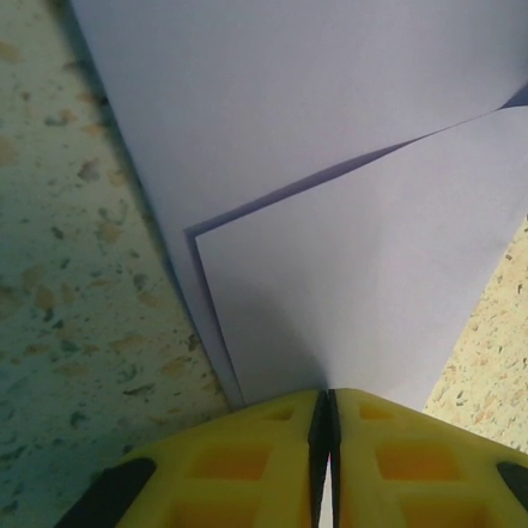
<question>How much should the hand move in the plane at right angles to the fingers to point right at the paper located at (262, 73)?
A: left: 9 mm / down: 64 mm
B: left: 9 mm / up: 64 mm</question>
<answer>B</answer>
